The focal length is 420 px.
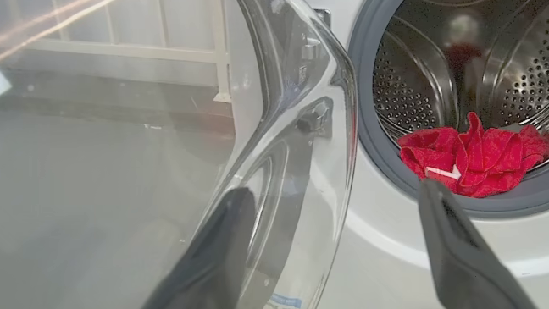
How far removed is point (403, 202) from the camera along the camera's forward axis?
47.0 centimetres

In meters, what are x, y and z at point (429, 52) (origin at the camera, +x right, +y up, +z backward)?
(0.268, 0.175, -0.683)

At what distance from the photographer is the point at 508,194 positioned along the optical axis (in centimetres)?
44.7

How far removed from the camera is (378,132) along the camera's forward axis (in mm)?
433

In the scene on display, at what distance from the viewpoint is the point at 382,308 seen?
0.527m

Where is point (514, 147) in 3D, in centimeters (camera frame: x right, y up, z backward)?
(28.1, 0.6, -45.3)

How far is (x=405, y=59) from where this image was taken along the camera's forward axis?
27.10 inches

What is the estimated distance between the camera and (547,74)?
0.610 metres

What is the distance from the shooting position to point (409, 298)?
0.508 m

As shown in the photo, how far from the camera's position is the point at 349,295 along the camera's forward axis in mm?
533

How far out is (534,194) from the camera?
1.384ft

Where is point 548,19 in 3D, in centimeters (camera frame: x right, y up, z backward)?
(42.4, 20.9, -57.3)
